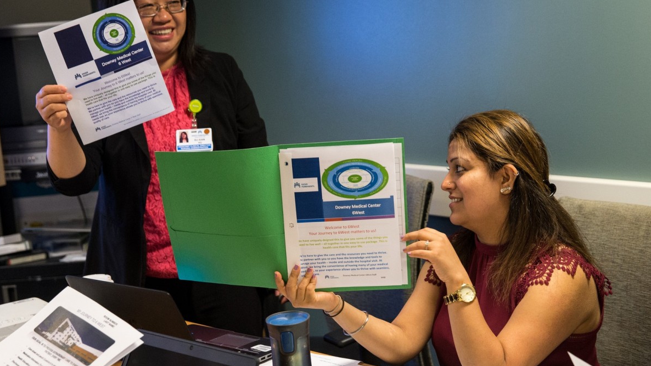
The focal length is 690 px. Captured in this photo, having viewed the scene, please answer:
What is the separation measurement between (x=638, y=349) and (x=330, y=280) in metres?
0.85

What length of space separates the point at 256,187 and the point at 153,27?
84 cm

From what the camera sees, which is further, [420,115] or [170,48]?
[420,115]

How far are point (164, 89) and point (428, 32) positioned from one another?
1.20 metres

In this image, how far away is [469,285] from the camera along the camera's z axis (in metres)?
1.44

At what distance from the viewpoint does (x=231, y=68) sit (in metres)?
2.21

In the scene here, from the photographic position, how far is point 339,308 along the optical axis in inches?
61.0

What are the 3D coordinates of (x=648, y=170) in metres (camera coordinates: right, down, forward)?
(0.98, -0.04, 2.10)

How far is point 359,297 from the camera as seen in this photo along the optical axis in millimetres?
2395

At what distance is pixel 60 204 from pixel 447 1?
7.80 feet

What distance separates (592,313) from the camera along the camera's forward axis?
1557mm

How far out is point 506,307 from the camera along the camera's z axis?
159cm

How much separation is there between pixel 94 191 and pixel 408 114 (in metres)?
1.91

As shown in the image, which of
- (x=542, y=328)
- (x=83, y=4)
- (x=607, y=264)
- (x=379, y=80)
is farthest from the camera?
(x=83, y=4)

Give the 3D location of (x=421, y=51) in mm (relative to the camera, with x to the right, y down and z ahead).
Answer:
(373, -513, 2663)

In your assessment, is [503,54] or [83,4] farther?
[83,4]

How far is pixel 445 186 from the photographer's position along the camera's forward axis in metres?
1.61

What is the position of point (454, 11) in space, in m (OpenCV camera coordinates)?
(0.48, -0.63, 2.53)

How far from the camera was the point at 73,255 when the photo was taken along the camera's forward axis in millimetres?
3246

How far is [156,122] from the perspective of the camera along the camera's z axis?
2067mm

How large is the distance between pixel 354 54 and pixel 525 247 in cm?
156

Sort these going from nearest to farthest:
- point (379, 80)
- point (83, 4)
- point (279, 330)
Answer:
point (279, 330)
point (379, 80)
point (83, 4)

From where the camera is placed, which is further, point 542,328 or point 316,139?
point 316,139
